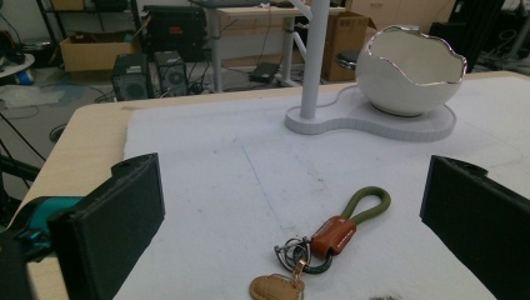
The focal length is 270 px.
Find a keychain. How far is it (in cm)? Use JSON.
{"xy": [276, 286], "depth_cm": 17.8}
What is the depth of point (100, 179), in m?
0.29
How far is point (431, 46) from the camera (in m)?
0.39
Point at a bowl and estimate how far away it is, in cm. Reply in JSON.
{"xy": [411, 68], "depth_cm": 41.1}
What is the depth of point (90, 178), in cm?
29.3
